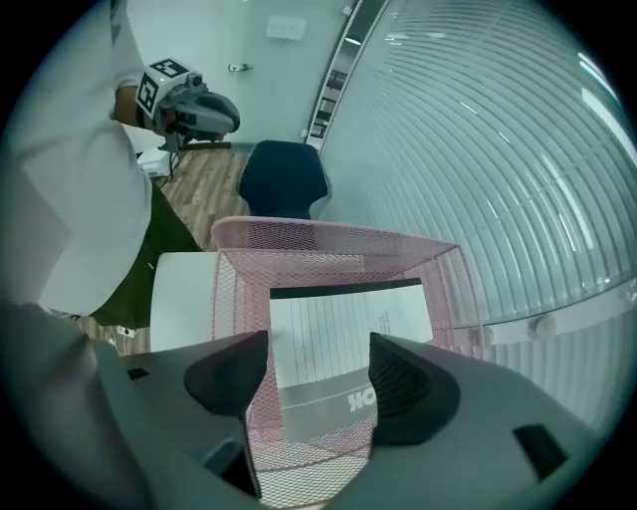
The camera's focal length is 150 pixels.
**For the log: distance between pixel x=266, y=128 and pixel x=417, y=307 in cm? A rough figure will do. Use a full sentence.**
Pixel x=266, y=128 and pixel x=417, y=307 sit about 213 centimetres from each other.

**Quick check: how far is pixel x=210, y=173 from the notebook seen at x=342, y=320 in cm? A rough figure will do. Tell me briefly.**
Straight-line distance, pixel x=210, y=173 to the notebook seen at x=342, y=320: 225 centimetres.

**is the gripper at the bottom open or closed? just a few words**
it's open

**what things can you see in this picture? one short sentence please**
there's a pink mesh basket with a lined paper pad in it, a dark blue chair, a person holding a gripper device, and window blinds.

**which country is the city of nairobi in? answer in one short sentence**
nairobi is in kenya.

**please estimate depth for pixel x=418, y=302
Give it in cm. A rough figure will do. Use a full sentence.**
In camera coordinates, pixel x=418, y=302 has a depth of 18 centimetres.

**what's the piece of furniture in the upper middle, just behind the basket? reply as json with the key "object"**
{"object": "chair"}

